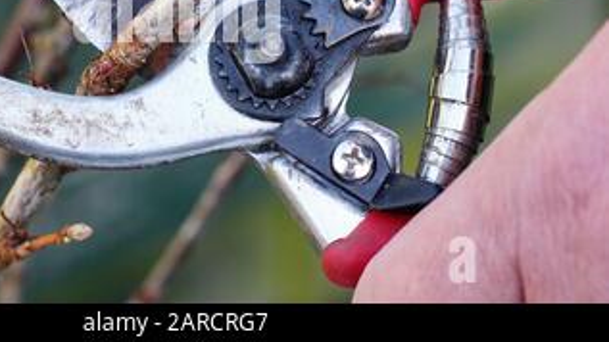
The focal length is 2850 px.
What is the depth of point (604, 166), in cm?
49.4
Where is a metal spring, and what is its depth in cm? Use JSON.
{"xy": [458, 89], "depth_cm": 53.1}
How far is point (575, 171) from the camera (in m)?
0.49
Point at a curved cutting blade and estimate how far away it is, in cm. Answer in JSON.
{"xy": [93, 118], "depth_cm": 51.8}
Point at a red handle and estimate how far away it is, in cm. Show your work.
Pixel: (360, 246)
Endpoints: (327, 277), (412, 214)
Apparent span = sqrt((412 - 327)^2 + (277 - 214)^2) = 106 px
Physical span: about 1.9 cm
Depth = focal length * physical span / apparent span = 2850 * 1.9 / 106 = 51.1 cm
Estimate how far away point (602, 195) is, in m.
0.49
